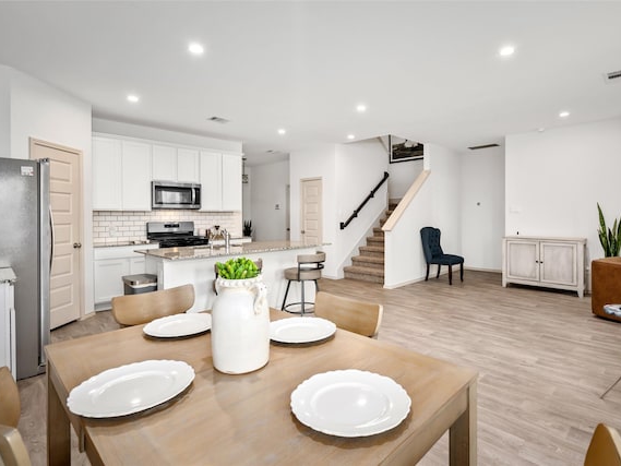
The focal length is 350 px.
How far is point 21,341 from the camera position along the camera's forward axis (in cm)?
288

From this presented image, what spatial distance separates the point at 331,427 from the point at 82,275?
15.7 feet

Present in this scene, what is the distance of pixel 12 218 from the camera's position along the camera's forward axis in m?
2.83

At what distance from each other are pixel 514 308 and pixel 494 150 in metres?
4.28

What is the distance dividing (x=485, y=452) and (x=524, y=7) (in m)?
3.00

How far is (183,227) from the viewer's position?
6320mm

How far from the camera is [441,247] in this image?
7526mm

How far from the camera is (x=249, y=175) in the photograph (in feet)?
34.2

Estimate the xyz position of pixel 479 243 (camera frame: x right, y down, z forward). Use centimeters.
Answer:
(399, 26, 808)

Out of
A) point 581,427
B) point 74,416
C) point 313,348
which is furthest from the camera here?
point 581,427

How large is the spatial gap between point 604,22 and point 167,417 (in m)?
3.90

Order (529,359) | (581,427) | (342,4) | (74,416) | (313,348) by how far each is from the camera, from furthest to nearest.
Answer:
(529,359), (342,4), (581,427), (313,348), (74,416)

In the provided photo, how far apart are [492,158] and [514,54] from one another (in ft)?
16.7

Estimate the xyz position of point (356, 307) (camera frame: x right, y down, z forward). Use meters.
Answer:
(0.25, 0.39, 1.84)

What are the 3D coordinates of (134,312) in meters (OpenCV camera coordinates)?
(-0.95, 0.43, 1.90)

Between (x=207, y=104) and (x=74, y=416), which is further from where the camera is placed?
(x=207, y=104)

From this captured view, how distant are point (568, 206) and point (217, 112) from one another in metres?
6.06

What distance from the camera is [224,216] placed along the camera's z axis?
6968 millimetres

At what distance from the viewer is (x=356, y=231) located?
7804 mm

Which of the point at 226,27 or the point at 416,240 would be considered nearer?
the point at 226,27

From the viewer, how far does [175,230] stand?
6193 millimetres

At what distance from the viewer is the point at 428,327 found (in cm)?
405

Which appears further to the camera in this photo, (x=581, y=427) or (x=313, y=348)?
(x=581, y=427)
